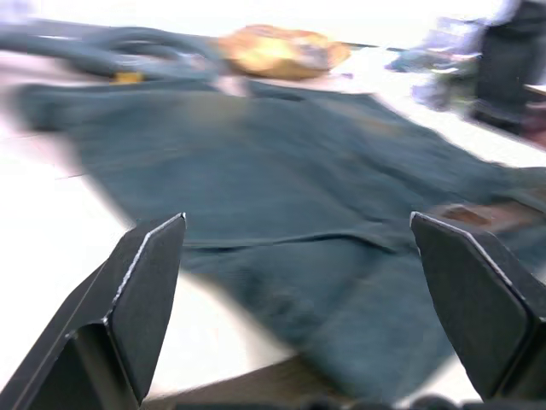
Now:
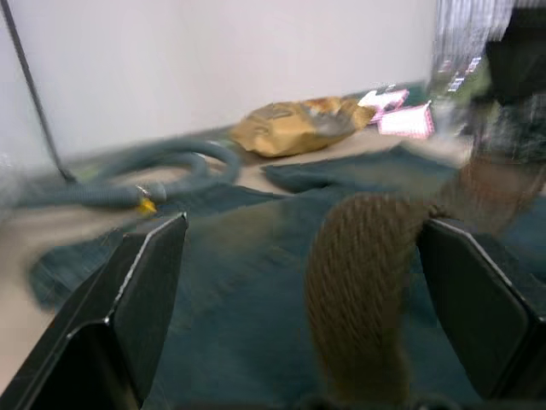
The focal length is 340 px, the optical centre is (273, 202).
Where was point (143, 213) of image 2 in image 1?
[124, 83]
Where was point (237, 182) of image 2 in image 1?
[214, 84]
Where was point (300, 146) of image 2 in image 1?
[277, 70]
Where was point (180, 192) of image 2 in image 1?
[162, 74]
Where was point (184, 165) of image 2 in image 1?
[166, 57]
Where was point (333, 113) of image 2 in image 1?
[316, 48]
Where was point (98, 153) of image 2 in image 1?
[78, 23]
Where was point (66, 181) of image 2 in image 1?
[40, 43]
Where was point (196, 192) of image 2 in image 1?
[176, 79]
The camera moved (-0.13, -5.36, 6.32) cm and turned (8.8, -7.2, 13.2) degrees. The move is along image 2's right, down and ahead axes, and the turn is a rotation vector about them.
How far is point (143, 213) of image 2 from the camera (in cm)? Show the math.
Same point in image 1: (124, 83)
Lens distortion: small
Without the rotation = (124, 83) rotated by (-8.8, 7.2, -13.2) degrees = (161, 172)
Parallax in y = 172 - 213 = -41 px
Pixels from centre = 172 - 202 = -30 px
Depth = (focal length * move down - pixels from centre * move ahead) / parallax = (340 * (-5.36) - (-30) * 6.32) / (-41) = (-1822.4 - (-189.6)) / (-41) = -1632.8 / (-41) = 39.8 cm
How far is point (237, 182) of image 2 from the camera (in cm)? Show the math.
Same point in image 1: (214, 84)
Lens distortion: small
Without the rotation = (214, 84) rotated by (-8.8, 7.2, -13.2) degrees = (240, 152)
Parallax in y = 152 - 182 = -30 px
Pixels from centre = 152 - 202 = -50 px
Depth = (focal length * move down - pixels from centre * move ahead) / parallax = (340 * (-5.36) - (-50) * 6.32) / (-30) = (-1822.4 - (-316)) / (-30) = -1506.4 / (-30) = 50.2 cm
